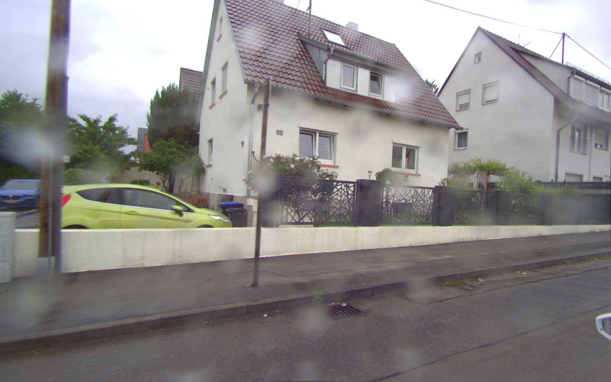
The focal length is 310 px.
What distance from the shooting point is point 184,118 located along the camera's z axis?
17630mm

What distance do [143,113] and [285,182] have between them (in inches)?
511

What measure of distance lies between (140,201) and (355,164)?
8024 millimetres

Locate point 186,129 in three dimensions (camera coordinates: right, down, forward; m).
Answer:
(-6.94, -3.51, 17.84)

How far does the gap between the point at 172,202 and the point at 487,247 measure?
8003mm

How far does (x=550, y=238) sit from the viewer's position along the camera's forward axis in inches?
383

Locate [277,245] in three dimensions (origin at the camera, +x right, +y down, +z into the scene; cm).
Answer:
(-64, 104, 651)

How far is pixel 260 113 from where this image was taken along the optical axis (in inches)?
182

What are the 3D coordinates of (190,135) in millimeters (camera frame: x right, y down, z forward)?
(-7092, -3377, 18958)

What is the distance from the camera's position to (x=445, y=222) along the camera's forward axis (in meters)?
9.05

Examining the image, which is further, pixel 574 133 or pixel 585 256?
pixel 574 133

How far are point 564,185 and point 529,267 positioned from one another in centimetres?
1070

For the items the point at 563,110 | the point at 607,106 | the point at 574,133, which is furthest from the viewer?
the point at 607,106

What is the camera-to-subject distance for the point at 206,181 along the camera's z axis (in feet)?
49.8

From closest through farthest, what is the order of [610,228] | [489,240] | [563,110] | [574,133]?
[489,240] → [610,228] → [563,110] → [574,133]

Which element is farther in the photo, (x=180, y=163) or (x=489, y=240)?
(x=180, y=163)

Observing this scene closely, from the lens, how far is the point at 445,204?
895 cm

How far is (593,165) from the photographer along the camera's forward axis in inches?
828

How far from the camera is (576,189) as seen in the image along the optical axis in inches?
609

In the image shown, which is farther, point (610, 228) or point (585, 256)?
point (610, 228)

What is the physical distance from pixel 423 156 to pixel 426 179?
103cm

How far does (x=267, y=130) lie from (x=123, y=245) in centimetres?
623

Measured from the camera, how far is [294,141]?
11.1 meters
